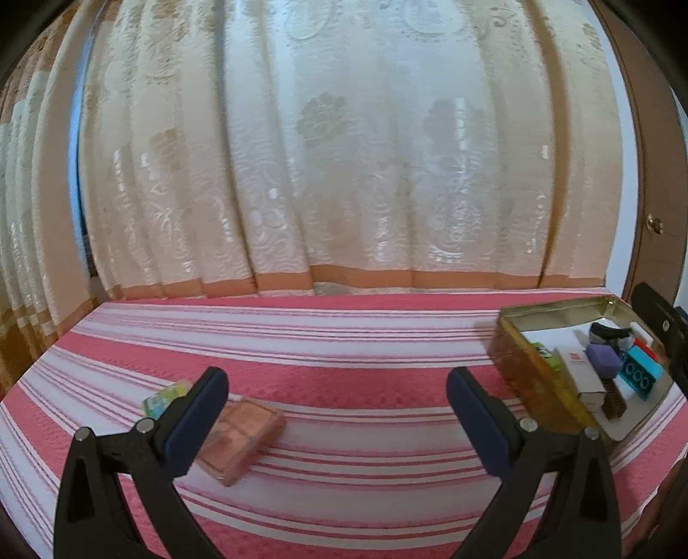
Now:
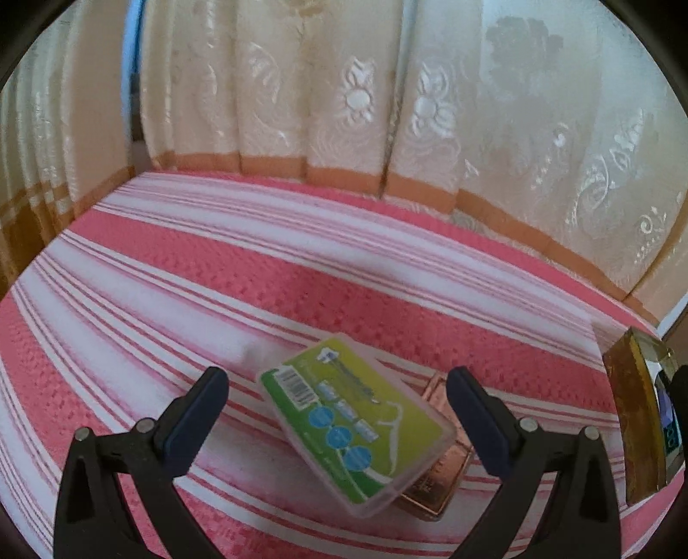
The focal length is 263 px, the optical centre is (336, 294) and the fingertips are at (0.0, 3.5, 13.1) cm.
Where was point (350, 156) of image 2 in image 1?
[226, 270]
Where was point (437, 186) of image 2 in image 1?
[289, 271]
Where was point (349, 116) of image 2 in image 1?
[216, 241]
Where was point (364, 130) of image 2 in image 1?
[228, 248]
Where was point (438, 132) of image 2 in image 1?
[272, 231]
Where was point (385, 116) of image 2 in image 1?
[238, 232]
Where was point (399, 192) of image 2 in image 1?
[267, 286]
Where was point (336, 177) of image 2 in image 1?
[223, 288]
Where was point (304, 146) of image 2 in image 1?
[198, 269]
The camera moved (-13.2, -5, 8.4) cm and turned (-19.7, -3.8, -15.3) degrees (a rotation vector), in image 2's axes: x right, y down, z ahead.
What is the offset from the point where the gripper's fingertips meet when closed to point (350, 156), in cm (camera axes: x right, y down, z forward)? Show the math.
Same point in image 1: (226, 270)
Lens distortion: too large to triangulate
Depth by eye ≈ 27.2 cm
Right of the camera ≈ 1.6 cm
Down from the camera ≈ -15.8 cm
Offset = (right, down, depth) − fingertips = (1.6, -15.8, 27.2) − (0.0, 3.5, 13.1) = (1.6, -19.3, 14.1) cm
Between the fingers? no
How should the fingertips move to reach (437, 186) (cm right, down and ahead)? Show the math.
Same point in image 1: (289, 271)
Lens distortion: too large to triangulate
Depth by eye ≈ 27.0 cm
Right of the camera ≈ 11.7 cm
Down from the camera ≈ -12.5 cm
Offset = (right, down, depth) − fingertips = (11.7, -12.5, 27.0) − (0.0, 3.5, 13.1) = (11.7, -16.0, 13.9) cm
Between the fingers? no
